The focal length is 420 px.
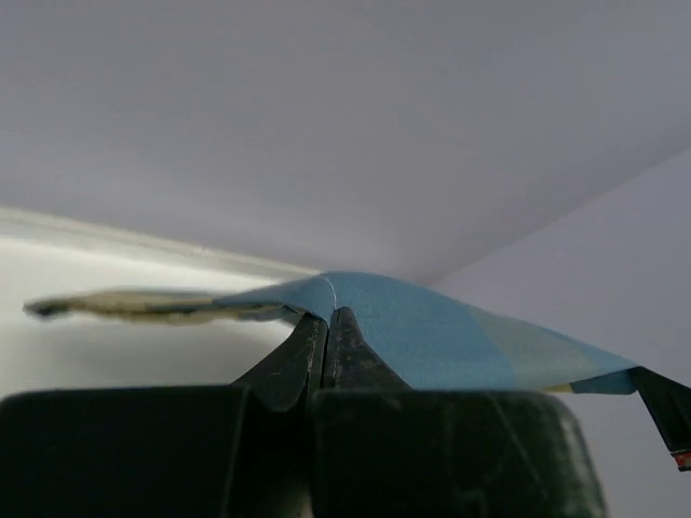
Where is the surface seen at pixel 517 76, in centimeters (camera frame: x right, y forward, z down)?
(18.5, 45.7, -20.7)

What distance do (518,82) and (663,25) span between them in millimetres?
155

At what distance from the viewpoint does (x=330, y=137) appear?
46.9 centimetres

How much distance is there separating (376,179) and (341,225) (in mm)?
109

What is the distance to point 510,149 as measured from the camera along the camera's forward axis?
578mm

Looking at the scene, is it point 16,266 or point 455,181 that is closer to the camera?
point 16,266

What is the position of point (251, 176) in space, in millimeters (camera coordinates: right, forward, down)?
(-114, 493, -104)

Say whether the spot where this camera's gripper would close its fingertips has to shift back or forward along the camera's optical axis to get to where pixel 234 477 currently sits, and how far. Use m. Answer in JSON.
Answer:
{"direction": "back", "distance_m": 0.113}

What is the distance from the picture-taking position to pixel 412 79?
42.4cm

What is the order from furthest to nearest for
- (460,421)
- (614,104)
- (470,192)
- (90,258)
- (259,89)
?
(470,192)
(614,104)
(90,258)
(259,89)
(460,421)

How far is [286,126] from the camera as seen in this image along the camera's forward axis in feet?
1.44

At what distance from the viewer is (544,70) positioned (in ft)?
1.51

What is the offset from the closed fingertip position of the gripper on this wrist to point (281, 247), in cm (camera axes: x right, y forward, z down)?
(-9.9, 50.8, -4.4)

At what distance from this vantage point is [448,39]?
15.39 inches

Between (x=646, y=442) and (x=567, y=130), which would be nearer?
(x=567, y=130)

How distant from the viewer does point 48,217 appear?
457 mm

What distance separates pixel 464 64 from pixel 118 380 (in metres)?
0.47

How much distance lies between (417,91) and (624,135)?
0.38m

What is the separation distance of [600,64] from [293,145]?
0.36 m

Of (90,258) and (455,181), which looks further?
(455,181)

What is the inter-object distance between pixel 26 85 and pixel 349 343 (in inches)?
14.83

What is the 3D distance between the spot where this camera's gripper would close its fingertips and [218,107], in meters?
0.32

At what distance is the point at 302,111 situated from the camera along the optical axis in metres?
0.42

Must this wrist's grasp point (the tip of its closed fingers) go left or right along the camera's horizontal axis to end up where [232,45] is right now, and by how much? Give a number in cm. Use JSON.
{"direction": "left", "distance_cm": 8.9}

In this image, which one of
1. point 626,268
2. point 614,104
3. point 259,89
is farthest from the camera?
point 626,268

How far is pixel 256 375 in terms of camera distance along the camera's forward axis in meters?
0.09

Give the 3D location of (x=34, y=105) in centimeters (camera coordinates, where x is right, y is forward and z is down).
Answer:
(-26.0, 34.6, -13.2)
